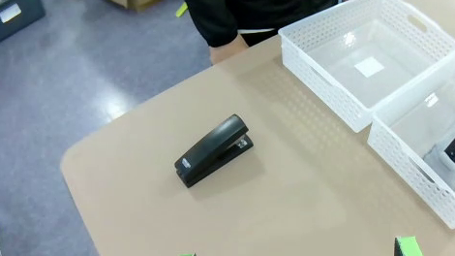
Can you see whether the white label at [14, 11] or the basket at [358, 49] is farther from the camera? white label
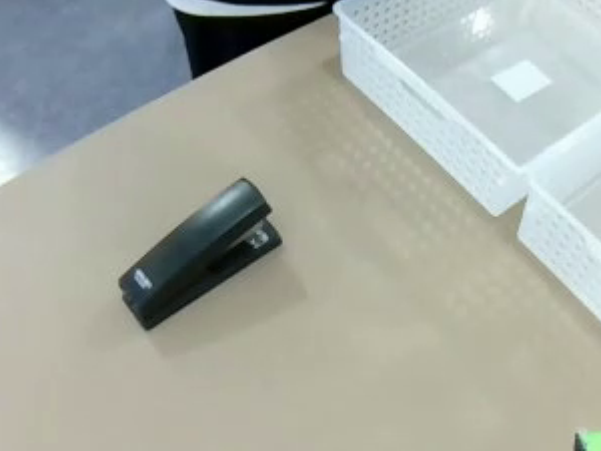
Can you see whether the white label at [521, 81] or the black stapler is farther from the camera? white label
